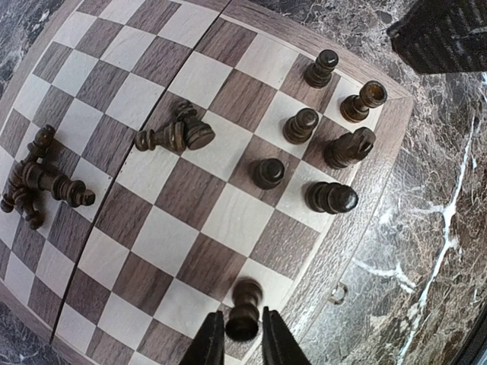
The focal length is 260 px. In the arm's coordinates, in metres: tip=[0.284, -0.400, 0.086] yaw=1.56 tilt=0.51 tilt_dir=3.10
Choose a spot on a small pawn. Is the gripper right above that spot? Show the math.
Small pawn: pixel (333, 198)
Spot straight below the gripper: (243, 321)
Offset right in the picture ≈ 0.038 m
Offset up in the picture ≈ 0.048 m
Picture right, in the arm's axes = (cos(yaw), sin(yaw)) = (cos(1.56), sin(1.56)) = (0.011, 1.000)
Picture up, in the arm's axes = (-sin(yaw), cos(yaw)) = (-1.000, 0.011)
Move = offset right · picture right + offset up · picture up = 0.038 · (0.011, 1.000) + 0.048 · (-1.000, 0.011) = (-0.048, 0.039) m
New position = tip + move = (0.284, -0.400) + (-0.048, 0.039) = (0.236, -0.361) m
Length of the move = √((-0.048)² + 0.039²) = 0.062 m
Lined up (within 0.02 m)? 0.062 ≥ 0.02, so no
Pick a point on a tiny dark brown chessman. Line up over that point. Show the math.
Tiny dark brown chessman: pixel (373, 95)
Spot straight below the gripper: (243, 321)
Offset right in the picture ≈ 0.069 m
Offset up in the picture ≈ 0.100 m
Picture right, in the arm's axes = (cos(yaw), sin(yaw)) = (cos(1.56), sin(1.56)) = (0.011, 1.000)
Picture up, in the arm's axes = (-sin(yaw), cos(yaw)) = (-1.000, 0.011)
Move = offset right · picture right + offset up · picture up = 0.069 · (0.011, 1.000) + 0.100 · (-1.000, 0.011) = (-0.099, 0.070) m
New position = tip + move = (0.284, -0.400) + (-0.099, 0.070) = (0.185, -0.330) m
Length of the move = √((-0.099)² + 0.070²) = 0.121 m
Already lined up (within 0.02 m)? 0.121 ≥ 0.02, so no
